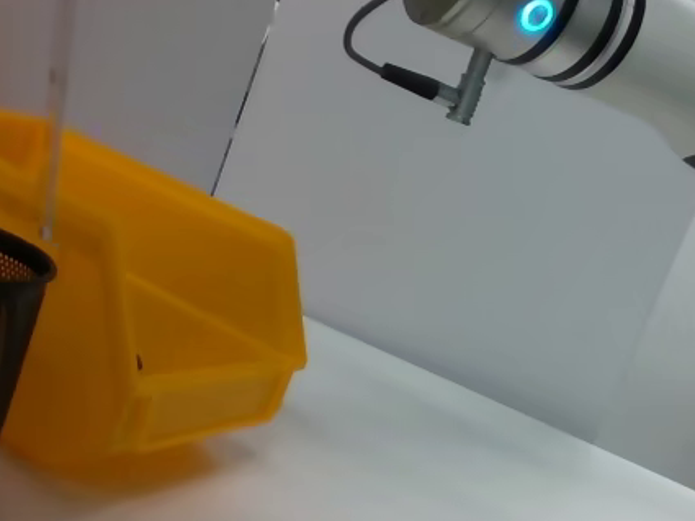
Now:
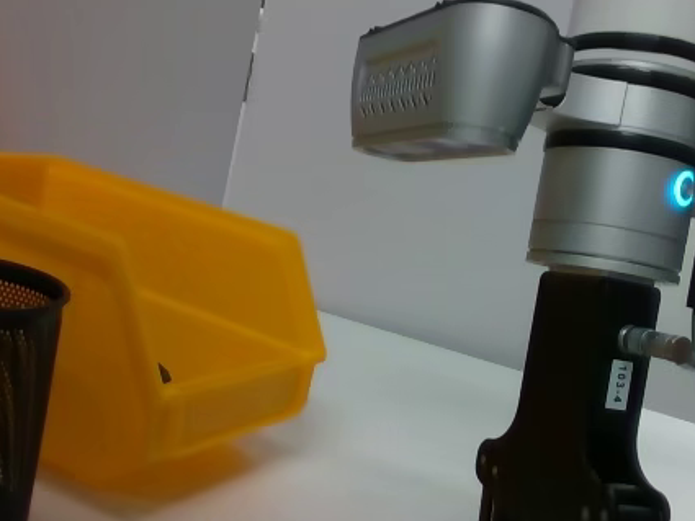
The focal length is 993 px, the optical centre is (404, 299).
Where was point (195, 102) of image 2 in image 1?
[199, 85]
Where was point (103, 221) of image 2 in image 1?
[93, 195]
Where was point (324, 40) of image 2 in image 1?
[338, 40]
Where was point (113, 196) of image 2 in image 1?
[107, 171]
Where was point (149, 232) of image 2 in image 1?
[140, 213]
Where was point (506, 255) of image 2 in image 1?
[492, 281]
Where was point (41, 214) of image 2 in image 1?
[35, 182]
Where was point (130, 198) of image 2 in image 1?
[124, 175]
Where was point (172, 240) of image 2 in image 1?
[162, 225]
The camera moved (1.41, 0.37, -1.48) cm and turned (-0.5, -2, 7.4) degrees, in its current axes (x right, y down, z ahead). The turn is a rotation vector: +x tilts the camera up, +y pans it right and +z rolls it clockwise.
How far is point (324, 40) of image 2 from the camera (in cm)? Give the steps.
Same point in image 1: (338, 40)
Lens distortion: small
With the camera's turn undone = (338, 40) rotated by (0.5, 2, -7.4) degrees = (339, 40)
Parallax in x = 339 - 324 = 15 px
Pixels from centre = 339 - 404 = -65 px
Depth = (focal length * move right - pixels from centre * move ahead) / parallax = (993 * 1.41 - (-65) * (-1.48)) / 15 = (1400.13 - 96.2) / 15 = 1303.93 / 15 = 86.9 cm
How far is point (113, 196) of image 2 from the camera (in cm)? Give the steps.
Same point in image 1: (107, 171)
Lens distortion: small
With the camera's turn undone = (107, 171) rotated by (0.5, 2, -7.4) degrees = (130, 200)
Parallax in x = 130 - 113 = 17 px
Pixels from centre = 130 - 404 = -274 px
Depth = (focal length * move right - pixels from centre * move ahead) / parallax = (993 * 1.41 - (-274) * (-1.48)) / 17 = (1400.13 - 405.52) / 17 = 994.61 / 17 = 58.5 cm
